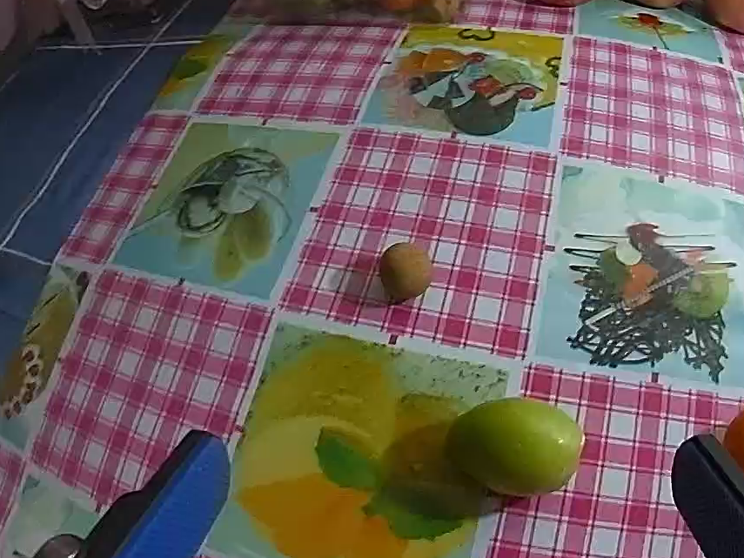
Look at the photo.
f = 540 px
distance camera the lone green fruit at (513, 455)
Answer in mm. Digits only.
189
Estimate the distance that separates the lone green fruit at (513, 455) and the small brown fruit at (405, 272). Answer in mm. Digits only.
96
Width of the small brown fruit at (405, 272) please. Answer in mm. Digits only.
26
